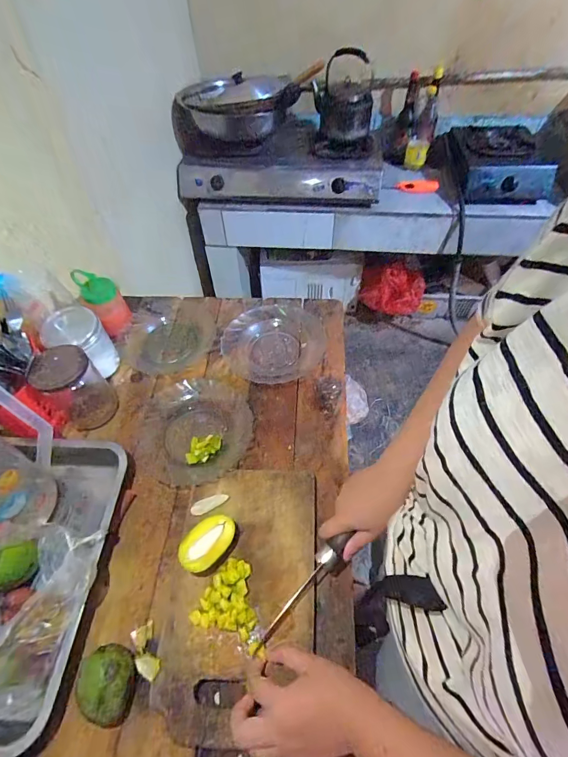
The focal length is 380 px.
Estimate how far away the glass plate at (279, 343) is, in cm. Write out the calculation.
Edges: (220, 343), (325, 343)
Physical span ≈ 19.9 cm
Apparent span = 325 - 220 = 105 px
Distance from the camera = focal length × physical span / apparent span = 380 × 19.9 / 105 = 72.0 cm
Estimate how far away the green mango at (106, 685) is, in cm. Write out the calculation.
Edges: (107, 643), (106, 728)
Physical span ≈ 9.2 cm
Apparent span = √((107 - 106)² + (728 - 643)²) = 85 px
Distance from the camera = focal length × physical span / apparent span = 380 × 9.2 / 85 = 41.1 cm
